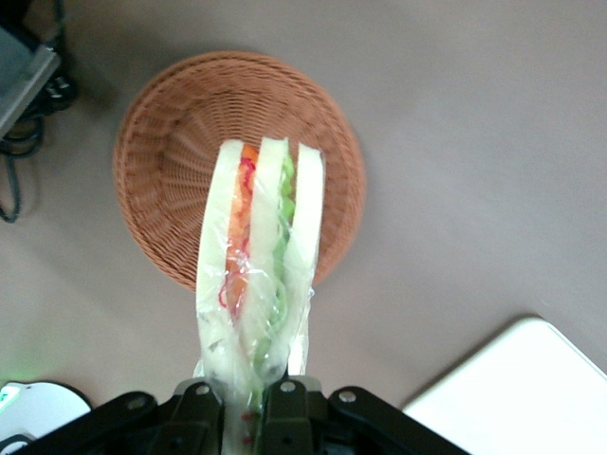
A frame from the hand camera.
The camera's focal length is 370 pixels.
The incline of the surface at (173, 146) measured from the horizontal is 3 deg.
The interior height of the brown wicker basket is 0.045 metres.
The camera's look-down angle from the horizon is 71 deg.
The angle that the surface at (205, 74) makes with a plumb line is 28 deg.
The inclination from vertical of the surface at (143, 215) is 31 deg.
